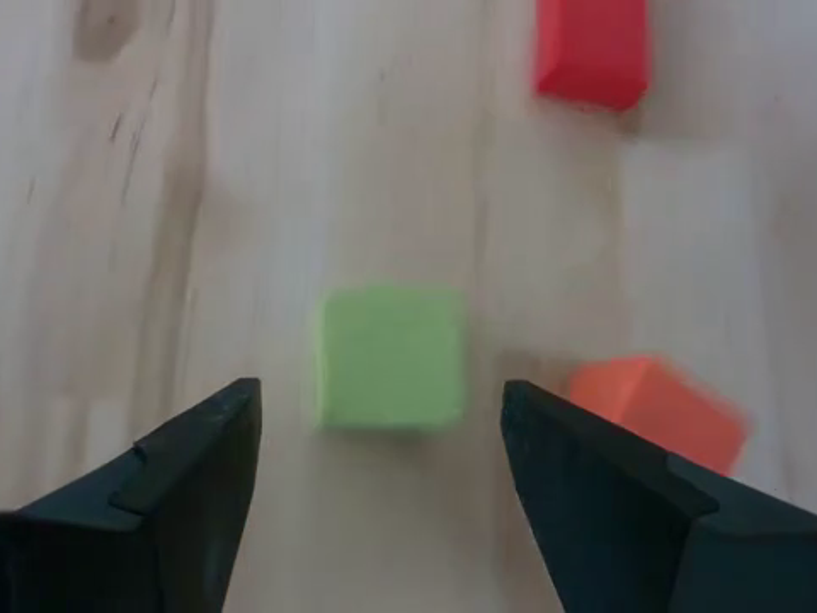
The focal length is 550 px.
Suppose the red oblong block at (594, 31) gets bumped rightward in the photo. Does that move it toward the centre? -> no
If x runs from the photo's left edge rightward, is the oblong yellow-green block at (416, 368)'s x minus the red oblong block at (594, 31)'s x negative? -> yes
